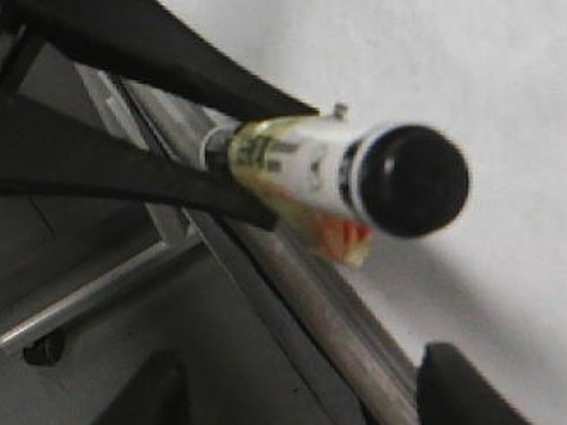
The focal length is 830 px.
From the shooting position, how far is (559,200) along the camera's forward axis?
0.21 m

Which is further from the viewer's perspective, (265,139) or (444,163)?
(265,139)

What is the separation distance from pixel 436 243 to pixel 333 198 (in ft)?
0.40

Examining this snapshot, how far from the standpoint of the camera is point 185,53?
0.17 m

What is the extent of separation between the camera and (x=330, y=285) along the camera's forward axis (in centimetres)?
26.6

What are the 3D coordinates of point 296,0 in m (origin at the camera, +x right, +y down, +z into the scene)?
(0.004, -0.073, 0.286)

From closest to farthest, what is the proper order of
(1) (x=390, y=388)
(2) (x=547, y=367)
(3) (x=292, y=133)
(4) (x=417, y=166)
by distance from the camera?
(4) (x=417, y=166) → (3) (x=292, y=133) → (2) (x=547, y=367) → (1) (x=390, y=388)

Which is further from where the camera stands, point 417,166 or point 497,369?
point 497,369

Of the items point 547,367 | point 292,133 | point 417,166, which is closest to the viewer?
point 417,166

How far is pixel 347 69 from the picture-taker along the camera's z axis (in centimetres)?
26.6

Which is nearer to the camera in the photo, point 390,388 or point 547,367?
point 547,367

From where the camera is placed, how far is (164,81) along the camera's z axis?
0.18 meters

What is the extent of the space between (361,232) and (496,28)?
110 mm

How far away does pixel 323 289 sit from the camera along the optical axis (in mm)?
267

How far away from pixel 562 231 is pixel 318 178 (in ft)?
0.34

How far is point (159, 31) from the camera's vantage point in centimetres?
17.2

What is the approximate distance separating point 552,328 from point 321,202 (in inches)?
4.24

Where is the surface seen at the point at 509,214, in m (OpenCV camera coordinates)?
(0.061, 0.000, 0.222)

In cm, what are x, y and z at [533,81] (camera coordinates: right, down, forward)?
(6.6, -3.5, 21.8)

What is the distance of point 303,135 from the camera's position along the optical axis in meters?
0.14

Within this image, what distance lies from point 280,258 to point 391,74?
72 millimetres

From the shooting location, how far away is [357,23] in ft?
0.86

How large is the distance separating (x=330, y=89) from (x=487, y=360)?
0.328 feet
